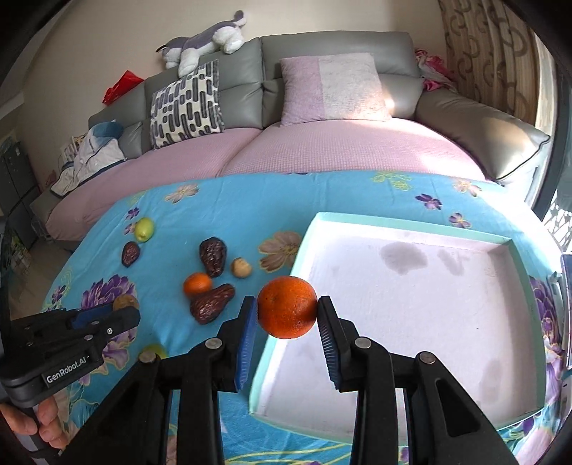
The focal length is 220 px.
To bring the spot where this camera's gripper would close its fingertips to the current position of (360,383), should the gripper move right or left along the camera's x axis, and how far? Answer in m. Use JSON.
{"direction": "right", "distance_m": 0.027}

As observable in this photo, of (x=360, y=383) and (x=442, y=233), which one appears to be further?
(x=442, y=233)

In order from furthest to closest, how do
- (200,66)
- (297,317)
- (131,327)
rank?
1. (200,66)
2. (131,327)
3. (297,317)

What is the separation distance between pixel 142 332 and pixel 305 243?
0.226 metres

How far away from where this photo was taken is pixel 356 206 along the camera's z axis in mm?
319

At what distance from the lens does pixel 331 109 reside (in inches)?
25.46

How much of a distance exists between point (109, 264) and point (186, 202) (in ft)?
0.661

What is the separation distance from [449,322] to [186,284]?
29.0cm

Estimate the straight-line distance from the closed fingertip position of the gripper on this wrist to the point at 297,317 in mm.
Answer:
14

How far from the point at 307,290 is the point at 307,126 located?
0.672 metres

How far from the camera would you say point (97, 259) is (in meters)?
0.328

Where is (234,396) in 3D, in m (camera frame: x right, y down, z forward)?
(-0.045, 0.134, 0.158)

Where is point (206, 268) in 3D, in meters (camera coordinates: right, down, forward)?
(-0.097, 0.028, 0.258)

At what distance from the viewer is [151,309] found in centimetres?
23.6

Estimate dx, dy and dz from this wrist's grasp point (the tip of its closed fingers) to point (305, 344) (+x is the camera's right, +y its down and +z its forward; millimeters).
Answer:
(18, 54, 56)

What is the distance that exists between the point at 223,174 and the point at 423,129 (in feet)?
2.175

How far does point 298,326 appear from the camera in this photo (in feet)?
0.387

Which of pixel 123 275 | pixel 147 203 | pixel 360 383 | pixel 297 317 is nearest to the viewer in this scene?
pixel 360 383

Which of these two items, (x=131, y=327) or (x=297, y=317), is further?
(x=131, y=327)

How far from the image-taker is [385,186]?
347mm

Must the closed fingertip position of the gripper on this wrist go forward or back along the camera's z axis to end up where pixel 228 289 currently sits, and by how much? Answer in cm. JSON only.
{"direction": "forward", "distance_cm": 10.0}

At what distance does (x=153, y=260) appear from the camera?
0.303 m

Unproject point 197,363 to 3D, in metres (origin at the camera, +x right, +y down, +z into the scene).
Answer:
(-0.031, 0.042, 0.065)

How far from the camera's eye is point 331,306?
0.352 feet

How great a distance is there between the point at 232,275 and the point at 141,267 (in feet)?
0.559

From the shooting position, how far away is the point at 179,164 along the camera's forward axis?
0.621 meters

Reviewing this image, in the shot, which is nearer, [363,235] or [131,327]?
[131,327]
